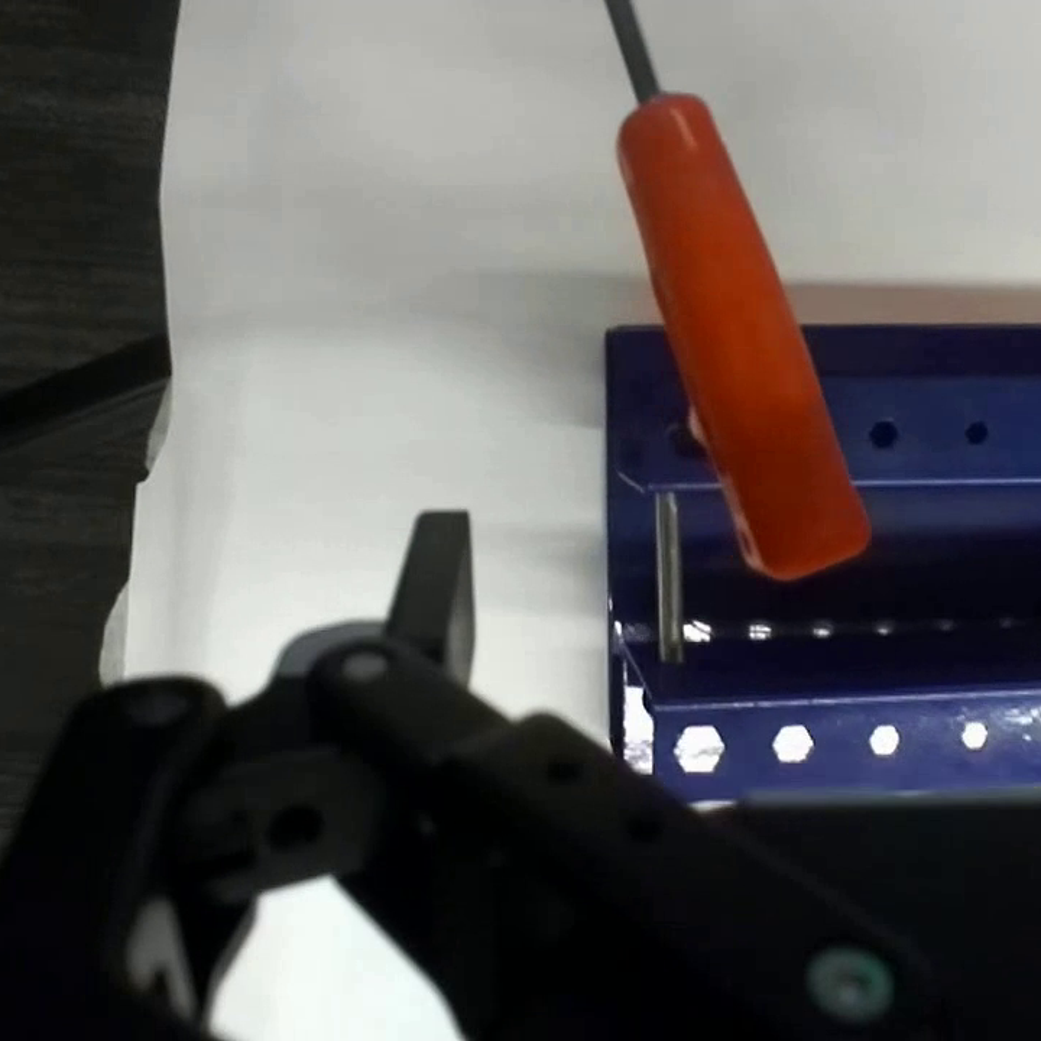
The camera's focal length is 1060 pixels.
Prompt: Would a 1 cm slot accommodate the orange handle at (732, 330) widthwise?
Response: no

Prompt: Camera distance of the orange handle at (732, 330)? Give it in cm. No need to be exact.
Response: around 18 cm

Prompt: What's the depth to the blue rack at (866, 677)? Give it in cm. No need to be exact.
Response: around 27 cm

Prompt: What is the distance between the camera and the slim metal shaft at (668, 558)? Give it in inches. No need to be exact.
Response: around 11 in

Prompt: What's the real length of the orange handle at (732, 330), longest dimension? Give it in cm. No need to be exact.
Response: around 9 cm

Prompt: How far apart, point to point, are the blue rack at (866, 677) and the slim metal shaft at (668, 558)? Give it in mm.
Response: around 59 mm

